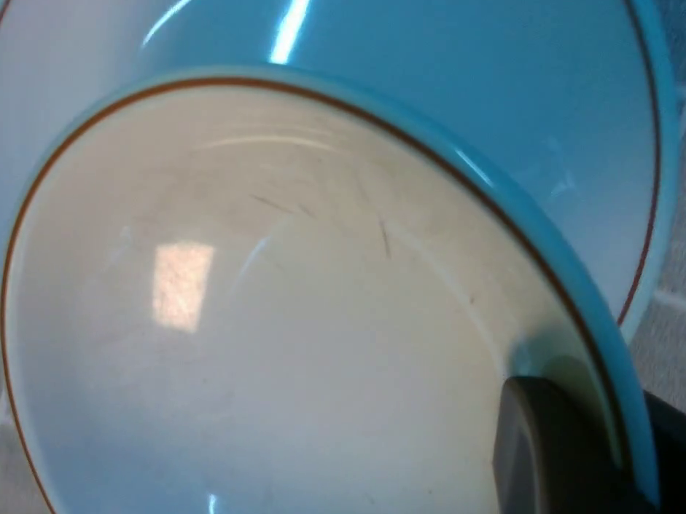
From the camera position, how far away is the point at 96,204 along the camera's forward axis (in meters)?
0.109

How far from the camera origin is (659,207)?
0.560ft

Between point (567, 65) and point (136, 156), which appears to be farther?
point (567, 65)

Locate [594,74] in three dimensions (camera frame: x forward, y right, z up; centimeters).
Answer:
(16.8, 6.2, 4.5)

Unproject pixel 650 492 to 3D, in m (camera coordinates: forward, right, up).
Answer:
(0.090, 0.041, -0.031)

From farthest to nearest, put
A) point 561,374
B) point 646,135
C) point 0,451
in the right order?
point 0,451
point 646,135
point 561,374

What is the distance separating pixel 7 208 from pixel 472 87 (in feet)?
0.414

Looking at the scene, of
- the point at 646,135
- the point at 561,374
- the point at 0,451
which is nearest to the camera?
the point at 561,374

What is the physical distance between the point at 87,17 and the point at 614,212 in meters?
0.145

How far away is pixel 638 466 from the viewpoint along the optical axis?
9.3 cm

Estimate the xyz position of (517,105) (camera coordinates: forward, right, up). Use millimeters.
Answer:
(169, 44, 38)

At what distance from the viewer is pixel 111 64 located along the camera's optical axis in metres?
0.174

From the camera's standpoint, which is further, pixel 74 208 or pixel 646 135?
pixel 646 135

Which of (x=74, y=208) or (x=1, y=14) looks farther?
(x=1, y=14)

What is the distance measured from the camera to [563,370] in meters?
0.102

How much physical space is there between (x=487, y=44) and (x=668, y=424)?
10.4cm

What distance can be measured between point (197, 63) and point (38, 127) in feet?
0.150

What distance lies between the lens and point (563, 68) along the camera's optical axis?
0.552 ft

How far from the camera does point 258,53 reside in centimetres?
17.3

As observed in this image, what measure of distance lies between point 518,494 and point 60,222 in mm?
87

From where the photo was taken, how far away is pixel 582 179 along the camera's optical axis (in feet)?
0.554

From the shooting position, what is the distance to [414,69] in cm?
17.0
